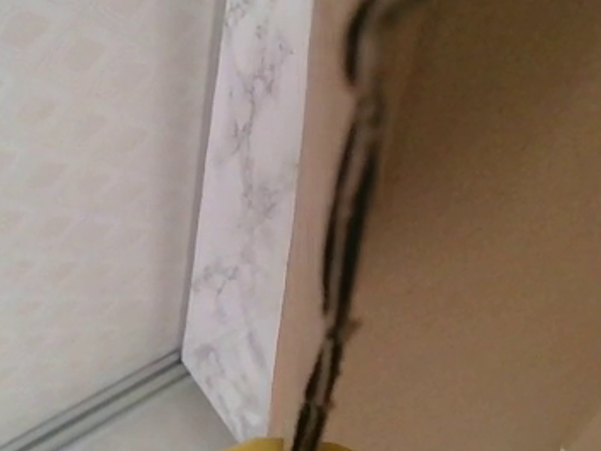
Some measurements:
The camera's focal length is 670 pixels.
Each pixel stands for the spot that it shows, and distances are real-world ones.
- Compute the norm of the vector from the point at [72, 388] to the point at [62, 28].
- 498 millimetres
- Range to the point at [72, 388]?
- 773 millimetres
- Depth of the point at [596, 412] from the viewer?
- 280 millimetres
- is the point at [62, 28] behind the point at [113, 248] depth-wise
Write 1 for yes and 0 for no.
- 0
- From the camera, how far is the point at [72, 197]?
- 520 millimetres
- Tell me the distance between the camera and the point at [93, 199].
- 539 millimetres
